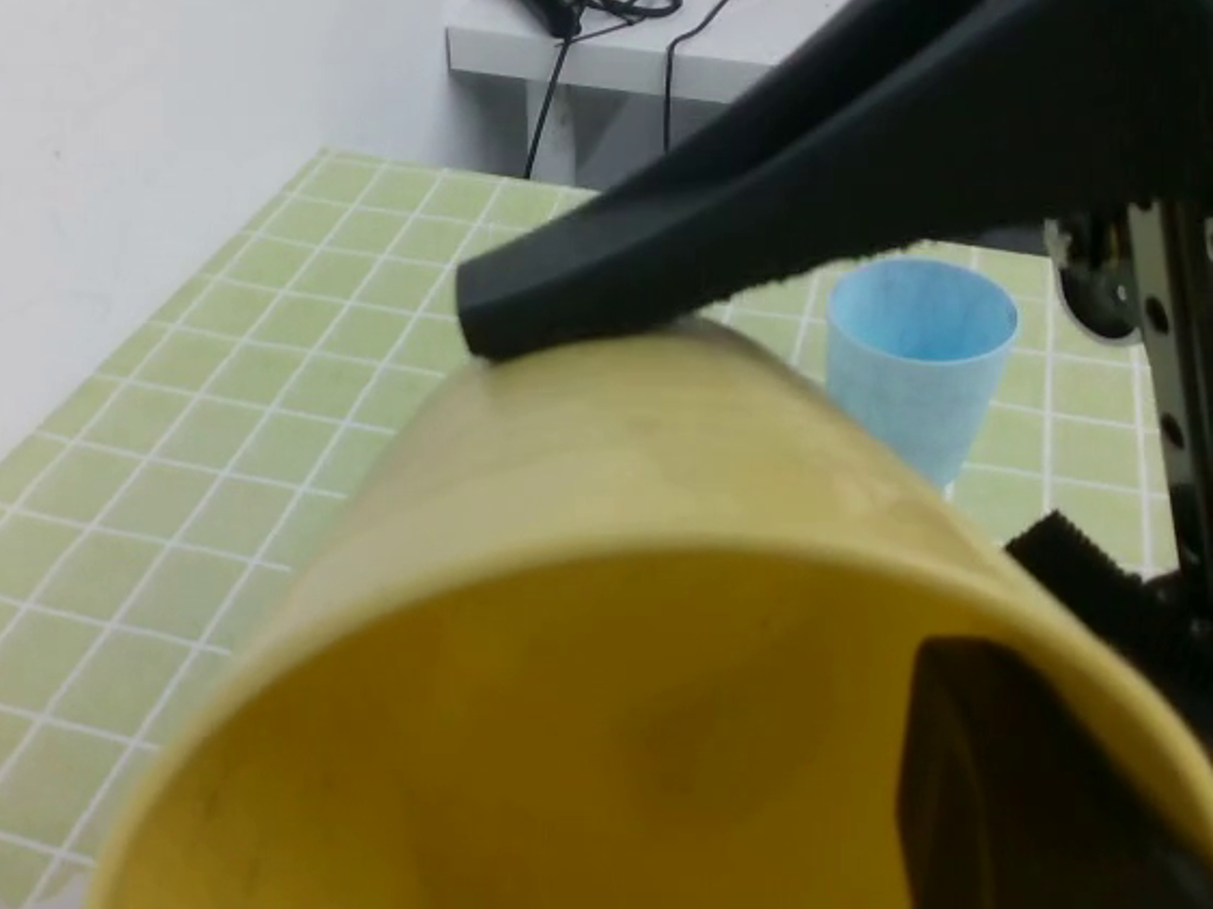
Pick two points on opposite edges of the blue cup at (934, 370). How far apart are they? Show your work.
True span ~ 7.4 cm
Edges: (831, 329), (992, 394)
Span in the image = sqrt((992 - 831)**2 + (394 - 329)**2) = 174 px
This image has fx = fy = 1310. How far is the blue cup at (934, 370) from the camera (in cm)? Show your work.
Depth = focal length * true span / span in the image = 1310 * 7.4 / 174 = 55.7 cm
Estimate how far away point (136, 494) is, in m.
0.621
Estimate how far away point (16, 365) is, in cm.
63.9
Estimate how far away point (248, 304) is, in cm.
75.3
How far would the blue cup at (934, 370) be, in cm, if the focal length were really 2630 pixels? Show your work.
Depth = focal length * true span / span in the image = 2630 * 7.4 / 174 = 111.9 cm
